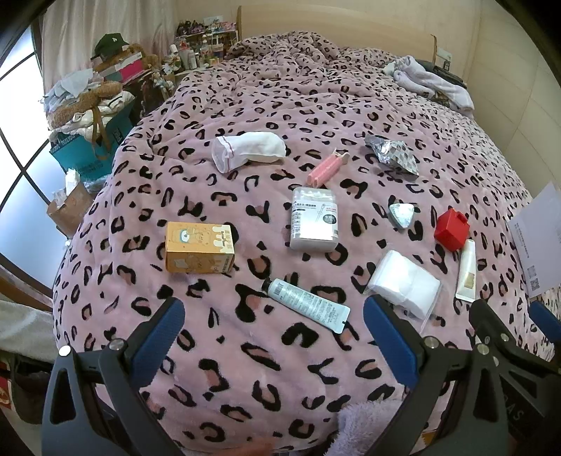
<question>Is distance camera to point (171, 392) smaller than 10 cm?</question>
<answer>no</answer>
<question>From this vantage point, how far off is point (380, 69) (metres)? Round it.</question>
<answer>0.85</answer>
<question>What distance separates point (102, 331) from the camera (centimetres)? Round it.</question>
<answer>22</answer>
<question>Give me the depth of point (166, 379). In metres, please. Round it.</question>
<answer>0.19</answer>
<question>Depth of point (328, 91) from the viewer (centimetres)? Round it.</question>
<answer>58</answer>
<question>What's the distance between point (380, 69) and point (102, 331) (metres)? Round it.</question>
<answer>1.53</answer>
